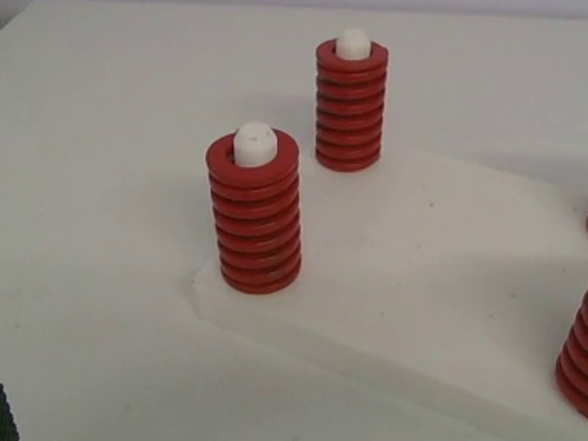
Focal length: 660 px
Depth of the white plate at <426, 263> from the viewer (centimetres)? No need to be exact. That's 25 centimetres.
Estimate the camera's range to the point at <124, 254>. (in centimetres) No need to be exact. Depth: 27 centimetres.
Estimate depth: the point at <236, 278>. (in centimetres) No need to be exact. Close to 23 centimetres.
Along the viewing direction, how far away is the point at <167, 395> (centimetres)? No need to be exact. Maybe 22 centimetres.
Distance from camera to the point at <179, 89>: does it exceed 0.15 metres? Yes.
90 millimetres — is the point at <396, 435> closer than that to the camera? No.
